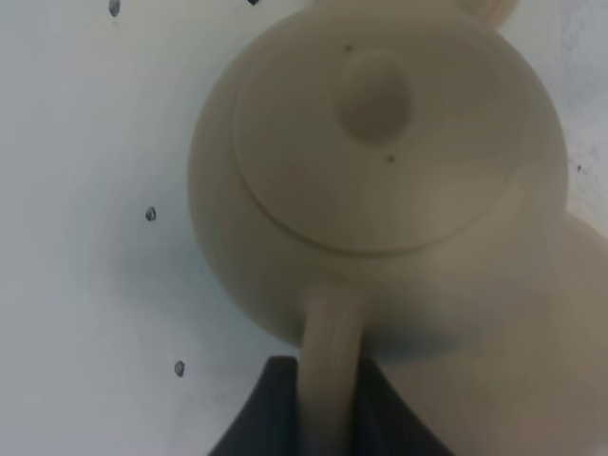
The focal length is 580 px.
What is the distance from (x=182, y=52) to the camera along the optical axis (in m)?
0.21

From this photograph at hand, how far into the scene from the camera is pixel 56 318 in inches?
10.42
